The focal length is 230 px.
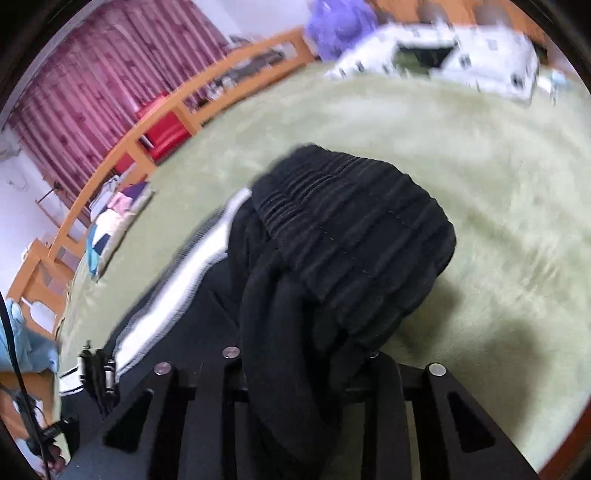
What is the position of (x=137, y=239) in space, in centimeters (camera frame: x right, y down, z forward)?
(-40.4, -2.9, 46.2)

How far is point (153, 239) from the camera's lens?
40.0 centimetres

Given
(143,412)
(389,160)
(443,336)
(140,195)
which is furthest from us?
(140,195)

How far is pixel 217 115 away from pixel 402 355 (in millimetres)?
1094

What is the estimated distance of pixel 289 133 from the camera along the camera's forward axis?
1.240ft

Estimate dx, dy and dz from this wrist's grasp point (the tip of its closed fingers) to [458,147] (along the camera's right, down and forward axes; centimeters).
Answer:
(16.4, -14.5, 4.8)

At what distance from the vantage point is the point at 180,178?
1.864 feet

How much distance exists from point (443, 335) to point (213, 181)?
1.409ft

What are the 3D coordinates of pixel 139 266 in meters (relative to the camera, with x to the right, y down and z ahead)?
(-0.309, 0.029, 0.361)

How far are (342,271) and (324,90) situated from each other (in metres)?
0.620

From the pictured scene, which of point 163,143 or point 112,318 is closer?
point 112,318

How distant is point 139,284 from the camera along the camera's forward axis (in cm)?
32.0

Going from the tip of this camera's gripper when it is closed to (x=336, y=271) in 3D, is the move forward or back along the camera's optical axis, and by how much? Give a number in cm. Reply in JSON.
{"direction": "back", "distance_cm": 5.3}

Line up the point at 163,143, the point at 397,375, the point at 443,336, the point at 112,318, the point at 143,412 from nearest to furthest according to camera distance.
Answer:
the point at 143,412, the point at 397,375, the point at 443,336, the point at 112,318, the point at 163,143

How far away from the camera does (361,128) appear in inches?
11.00

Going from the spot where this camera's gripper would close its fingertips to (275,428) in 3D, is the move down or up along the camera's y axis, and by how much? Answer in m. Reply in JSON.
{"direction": "down", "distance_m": 0.023}

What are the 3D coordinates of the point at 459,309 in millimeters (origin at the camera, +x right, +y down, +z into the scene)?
(94, 34, 107)

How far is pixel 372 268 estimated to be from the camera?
7.5cm

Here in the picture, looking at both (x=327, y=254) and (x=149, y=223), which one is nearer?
(x=327, y=254)

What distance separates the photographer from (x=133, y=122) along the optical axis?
146.4 centimetres

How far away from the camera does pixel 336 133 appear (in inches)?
11.75

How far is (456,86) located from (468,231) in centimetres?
36.5

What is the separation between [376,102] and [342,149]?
171 millimetres

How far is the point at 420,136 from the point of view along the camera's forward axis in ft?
0.700

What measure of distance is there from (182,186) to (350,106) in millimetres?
429

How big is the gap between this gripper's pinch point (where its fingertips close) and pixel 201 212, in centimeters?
29.1
